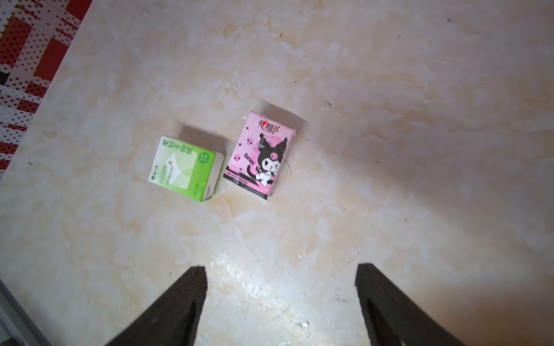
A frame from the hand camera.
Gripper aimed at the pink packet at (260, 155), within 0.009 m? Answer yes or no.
no

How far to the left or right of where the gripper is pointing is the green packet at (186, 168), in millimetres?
About 102 mm left, I think.

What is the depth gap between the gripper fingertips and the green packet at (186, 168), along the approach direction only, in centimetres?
12.8 cm along the approach axis.

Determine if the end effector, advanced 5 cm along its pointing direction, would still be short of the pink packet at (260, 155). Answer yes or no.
yes

